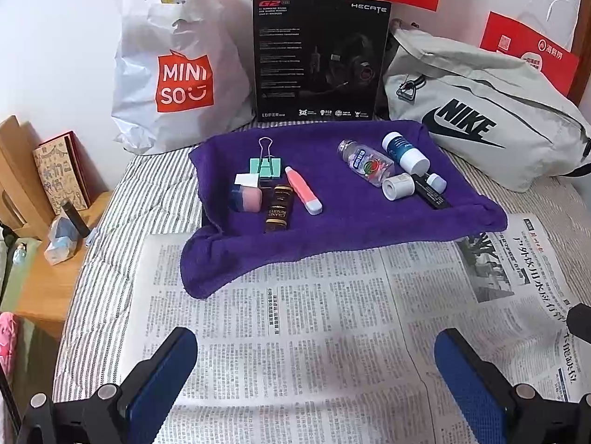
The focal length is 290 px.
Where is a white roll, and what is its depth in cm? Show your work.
Location: (397, 186)
Opposite edges: (382, 192), (414, 182)
Apparent span = sqrt((414 - 382)^2 + (192 - 182)^2) = 34 px
Actual span ≈ 4.2 cm
Distance from the camera = focal length * actual span / apparent span = 290 * 4.2 / 34 = 35.8 cm
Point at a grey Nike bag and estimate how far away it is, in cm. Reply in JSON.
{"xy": [488, 112], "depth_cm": 35.0}
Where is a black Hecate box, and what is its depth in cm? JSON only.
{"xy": [321, 58], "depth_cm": 38.3}
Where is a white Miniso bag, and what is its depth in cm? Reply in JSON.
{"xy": [176, 65], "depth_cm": 29.5}
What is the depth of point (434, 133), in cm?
42.7
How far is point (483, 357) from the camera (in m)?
0.225
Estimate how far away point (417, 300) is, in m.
0.274
